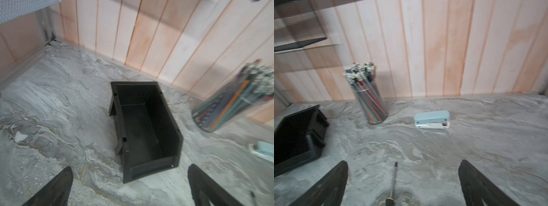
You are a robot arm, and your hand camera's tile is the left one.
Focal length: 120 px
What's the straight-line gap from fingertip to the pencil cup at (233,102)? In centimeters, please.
30.1 cm
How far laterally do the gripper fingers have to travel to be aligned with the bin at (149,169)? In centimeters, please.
right 3.6 cm
